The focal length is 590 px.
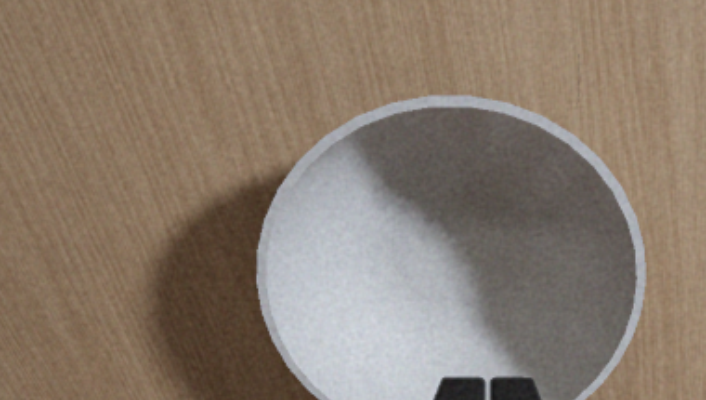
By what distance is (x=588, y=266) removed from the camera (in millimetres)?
205

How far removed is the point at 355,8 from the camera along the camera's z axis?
0.213 metres

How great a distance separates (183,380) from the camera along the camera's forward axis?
10.69 inches

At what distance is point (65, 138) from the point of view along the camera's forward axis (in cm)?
24.6

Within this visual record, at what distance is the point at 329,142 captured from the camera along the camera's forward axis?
182 millimetres
